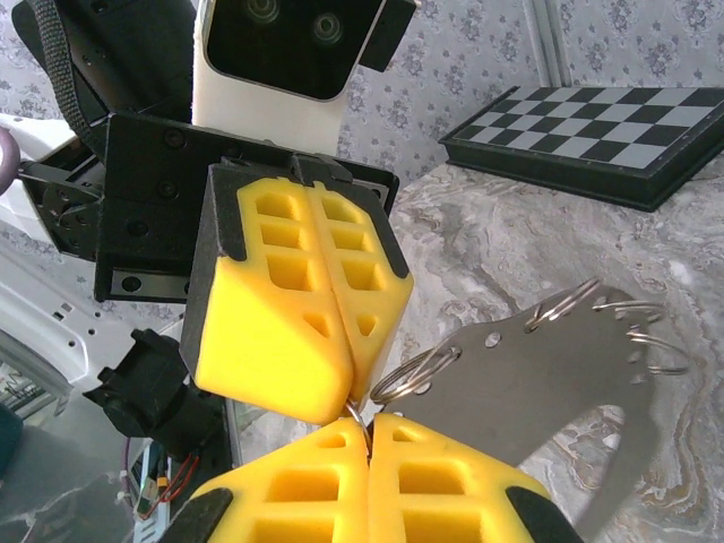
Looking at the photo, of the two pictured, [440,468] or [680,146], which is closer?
[440,468]

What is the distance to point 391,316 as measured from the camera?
0.341 feet

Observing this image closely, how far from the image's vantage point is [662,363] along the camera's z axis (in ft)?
1.12

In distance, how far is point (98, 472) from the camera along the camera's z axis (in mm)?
546

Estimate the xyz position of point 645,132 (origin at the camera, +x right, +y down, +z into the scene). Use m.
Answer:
(0.322, -0.159, 0.500)

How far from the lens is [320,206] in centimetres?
12.3

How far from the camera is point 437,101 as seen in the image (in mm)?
767

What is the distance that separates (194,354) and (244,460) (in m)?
0.40

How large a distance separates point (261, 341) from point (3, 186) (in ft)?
0.74

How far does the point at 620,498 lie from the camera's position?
0.945 feet

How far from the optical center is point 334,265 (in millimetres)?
107

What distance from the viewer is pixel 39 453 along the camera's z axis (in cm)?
64.2

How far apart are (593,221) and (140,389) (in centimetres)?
50.5

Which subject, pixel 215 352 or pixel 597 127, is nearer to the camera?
pixel 215 352

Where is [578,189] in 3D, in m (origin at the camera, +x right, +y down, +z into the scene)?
(0.260, -0.100, 0.531)

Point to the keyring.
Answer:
(562, 304)

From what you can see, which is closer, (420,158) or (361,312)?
(361,312)

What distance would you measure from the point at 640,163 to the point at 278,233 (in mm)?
486
